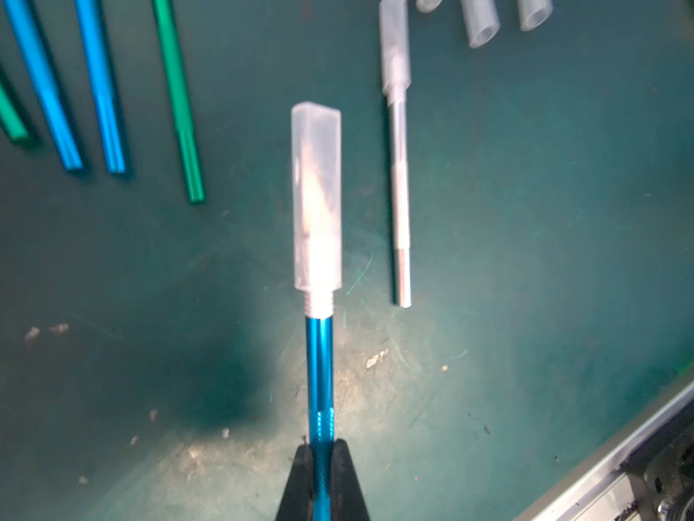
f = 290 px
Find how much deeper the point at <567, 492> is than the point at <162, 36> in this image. Just about 7.4 cm.
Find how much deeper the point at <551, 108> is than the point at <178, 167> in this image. Just about 7.3 cm.
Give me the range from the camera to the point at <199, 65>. Around 12.4 cm.
